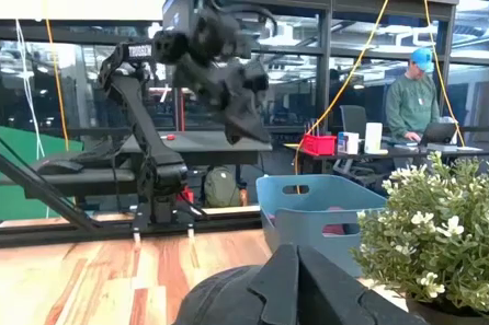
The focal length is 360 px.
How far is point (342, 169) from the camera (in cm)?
239.7
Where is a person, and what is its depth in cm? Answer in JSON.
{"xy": [416, 93], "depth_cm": 317.4}
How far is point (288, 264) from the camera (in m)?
0.09
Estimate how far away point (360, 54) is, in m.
3.52
